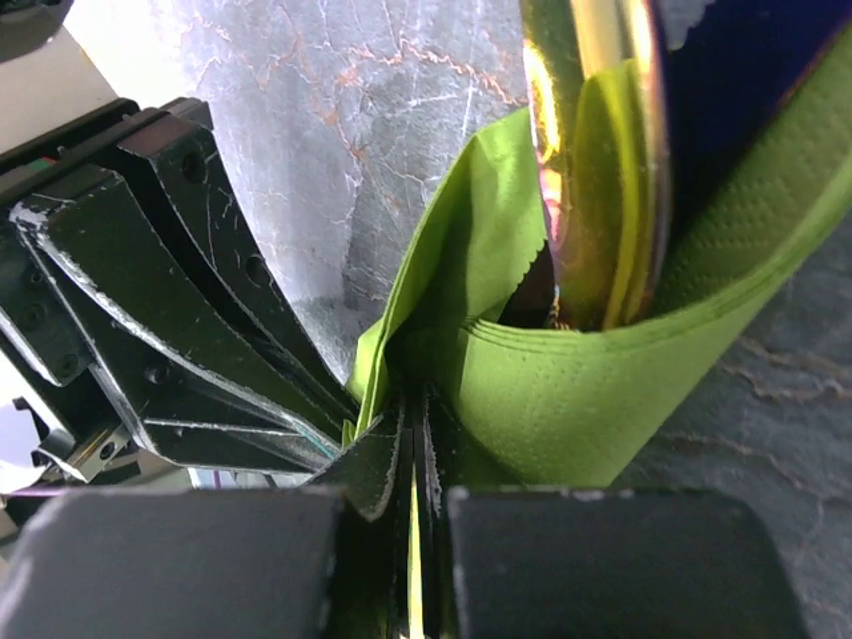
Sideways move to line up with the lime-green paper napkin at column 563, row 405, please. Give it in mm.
24mm right or so.
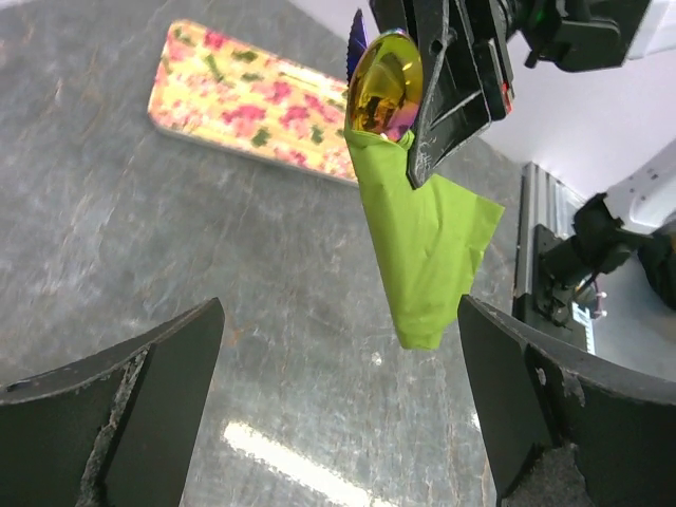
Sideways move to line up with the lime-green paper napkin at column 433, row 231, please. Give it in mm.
60mm right or so.
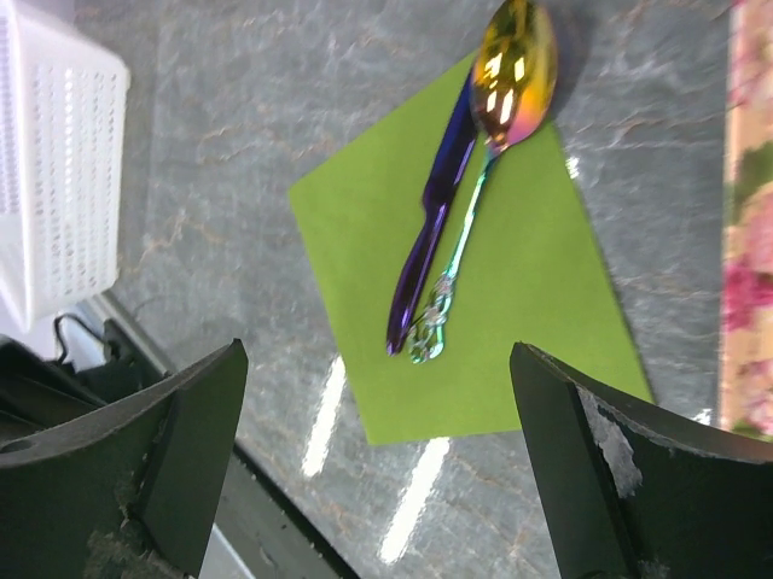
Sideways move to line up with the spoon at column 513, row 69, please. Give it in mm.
60mm right or so.
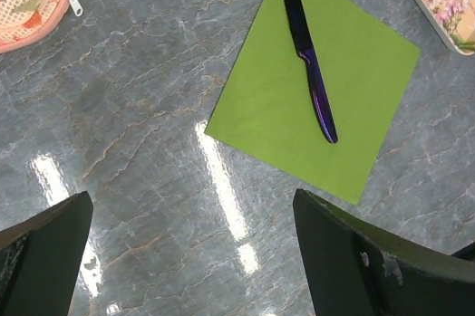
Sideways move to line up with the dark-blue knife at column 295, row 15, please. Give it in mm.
105mm right or so.
